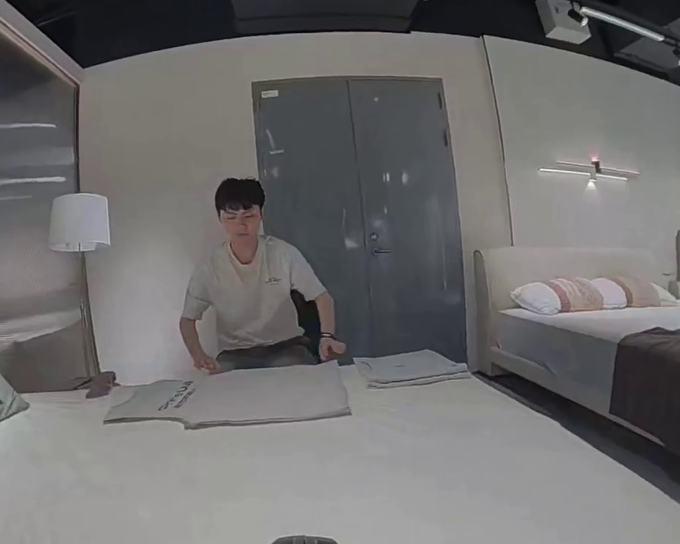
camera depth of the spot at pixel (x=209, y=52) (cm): 294.6
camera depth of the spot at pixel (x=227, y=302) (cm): 164.6
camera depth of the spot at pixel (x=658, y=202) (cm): 334.2
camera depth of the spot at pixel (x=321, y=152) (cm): 302.7
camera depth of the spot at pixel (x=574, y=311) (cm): 252.0
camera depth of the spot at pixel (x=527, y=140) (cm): 319.8
